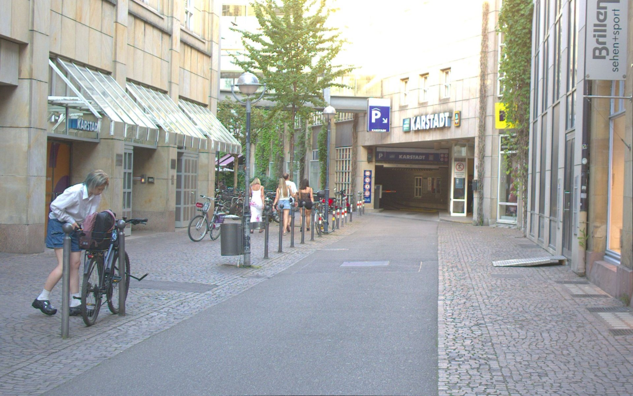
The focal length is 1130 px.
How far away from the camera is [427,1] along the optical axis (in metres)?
48.1

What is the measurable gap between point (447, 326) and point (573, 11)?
38.2ft

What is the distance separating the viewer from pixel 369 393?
811 cm

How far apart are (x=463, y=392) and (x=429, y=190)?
53.9 metres

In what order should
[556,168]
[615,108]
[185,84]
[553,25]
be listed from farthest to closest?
[185,84] > [553,25] > [556,168] > [615,108]

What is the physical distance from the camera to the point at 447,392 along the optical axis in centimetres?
828

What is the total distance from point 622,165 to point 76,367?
1061cm

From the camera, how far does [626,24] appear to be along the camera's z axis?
14.0 meters

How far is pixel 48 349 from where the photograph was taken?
10.1m

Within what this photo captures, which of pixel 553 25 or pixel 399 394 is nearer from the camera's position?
pixel 399 394

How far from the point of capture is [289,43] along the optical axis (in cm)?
3919

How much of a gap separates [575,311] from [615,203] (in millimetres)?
4519

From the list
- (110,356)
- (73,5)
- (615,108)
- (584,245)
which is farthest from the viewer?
(73,5)

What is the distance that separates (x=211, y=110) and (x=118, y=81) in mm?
9522

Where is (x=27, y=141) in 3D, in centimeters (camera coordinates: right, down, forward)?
(-535, -97, 2105)

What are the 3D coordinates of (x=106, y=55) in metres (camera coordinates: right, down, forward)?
(-4.58, -3.03, 24.93)

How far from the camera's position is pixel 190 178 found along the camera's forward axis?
34.7 metres

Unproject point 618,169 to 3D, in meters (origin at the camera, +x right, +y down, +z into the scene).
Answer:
(4.67, -0.38, 17.35)

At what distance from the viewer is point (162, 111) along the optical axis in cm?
2701

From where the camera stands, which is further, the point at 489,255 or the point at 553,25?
the point at 553,25

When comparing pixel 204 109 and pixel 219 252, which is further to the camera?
pixel 204 109

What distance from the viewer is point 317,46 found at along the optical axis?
3904 cm

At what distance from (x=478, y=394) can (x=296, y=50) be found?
31824mm
